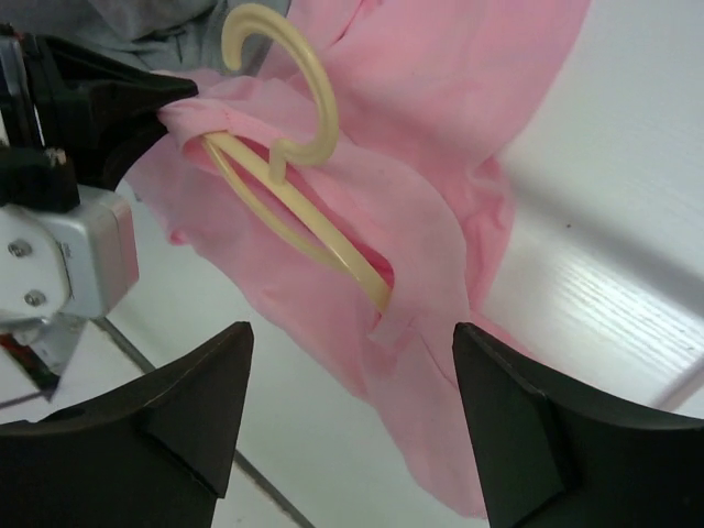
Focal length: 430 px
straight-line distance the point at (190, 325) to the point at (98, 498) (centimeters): 42.5
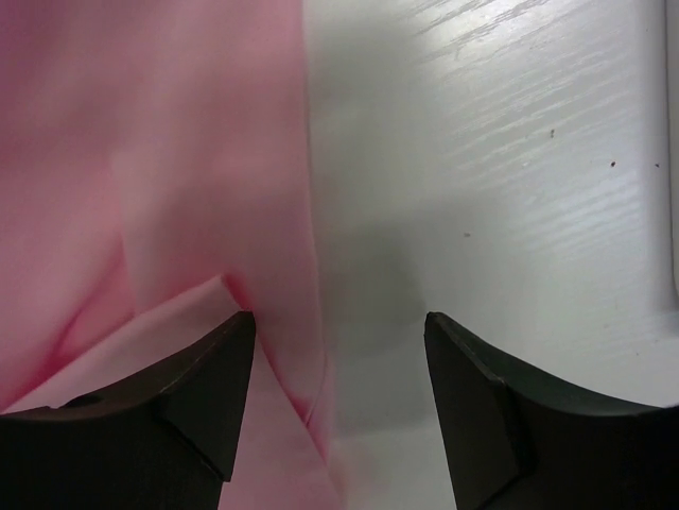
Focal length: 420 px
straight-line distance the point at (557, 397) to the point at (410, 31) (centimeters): 10.6
